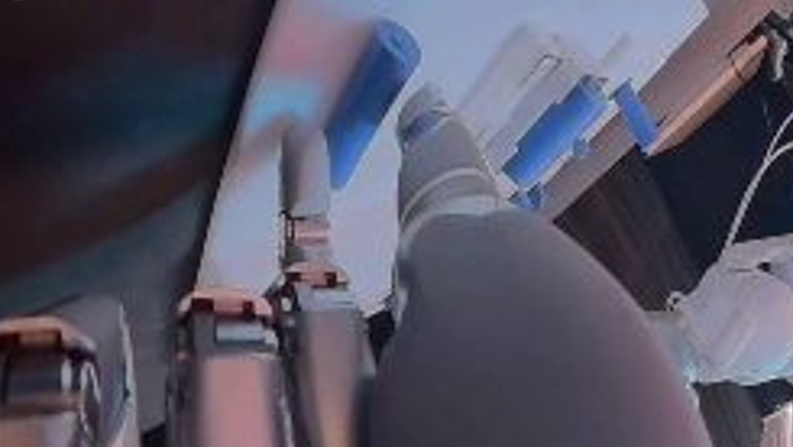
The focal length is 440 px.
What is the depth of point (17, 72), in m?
0.07
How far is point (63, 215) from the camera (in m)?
0.10
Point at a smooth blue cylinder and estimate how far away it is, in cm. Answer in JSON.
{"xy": [584, 105], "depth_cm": 19.1}
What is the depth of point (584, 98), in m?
0.19
